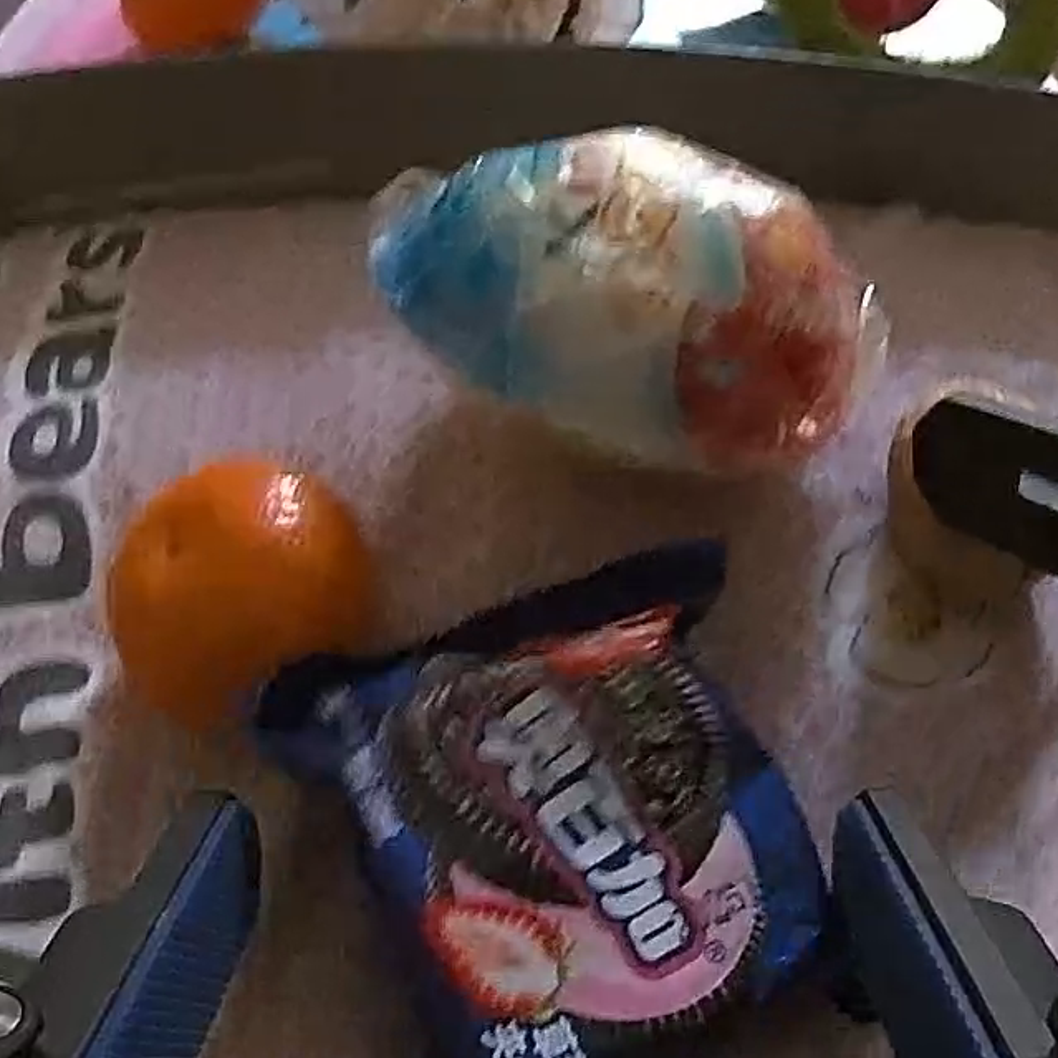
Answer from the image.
Operator: If crop_x is updated from the orange located at <240, 591>'s center x to the blue cookie pack located at <588, 881>'s center x, does the crop move toward the right or left?
A: right
B: left
Robot: A
Operator: If the picture were gradually cropped from its left side, which of the blue cookie pack located at <588, 881> or the orange located at <240, 591> would survive longer?
A: the orange
B: the blue cookie pack
Robot: B
